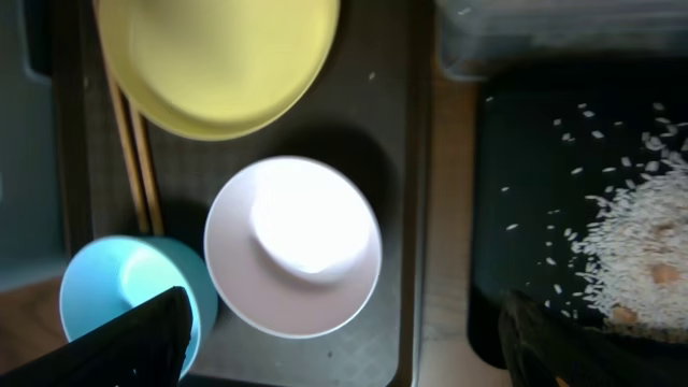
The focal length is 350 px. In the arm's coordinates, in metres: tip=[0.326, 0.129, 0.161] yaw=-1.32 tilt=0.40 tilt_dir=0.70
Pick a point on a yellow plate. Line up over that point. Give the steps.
Yellow plate: pixel (216, 60)
Spot straight below the gripper: (377, 234)
Gap right in the picture: about -0.128 m
Gap up in the picture: about 0.125 m
Picture right, in the arm's axes = (cos(yaw), sin(yaw)) = (cos(-1.32), sin(-1.32)) = (0.248, -0.969)
Picture up, in the arm's axes = (-sin(yaw), cos(yaw)) = (0.969, 0.248)
Move = gap right * picture right + gap up * picture up = -0.128 * (0.248, -0.969) + 0.125 * (0.969, 0.248) = (0.089, 0.155) m
New position = tip + move = (0.326, 0.129) + (0.089, 0.155) = (0.415, 0.284) m
Length of the move = sqrt(0.089^2 + 0.155^2) = 0.179 m
Already lined up (within 0.02 m)? 0.179 >= 0.02, so no
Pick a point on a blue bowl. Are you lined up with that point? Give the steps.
Blue bowl: pixel (125, 268)
Spot straight below the gripper: (377, 234)
Gap right in the picture: about -0.218 m
Gap up in the picture: about -0.044 m
Picture right, in the arm's axes = (cos(yaw), sin(yaw)) = (cos(-1.32), sin(-1.32)) = (0.248, -0.969)
Picture up, in the arm's axes = (-sin(yaw), cos(yaw)) = (0.969, 0.248)
Move = gap right * picture right + gap up * picture up = -0.218 * (0.248, -0.969) + (-0.044) * (0.969, 0.248) = (-0.097, 0.200) m
New position = tip + move = (0.326, 0.129) + (-0.097, 0.200) = (0.229, 0.329) m
Length of the move = sqrt((-0.097)^2 + 0.200^2) = 0.222 m
Lined up (within 0.02 m)? 0.222 >= 0.02, so no
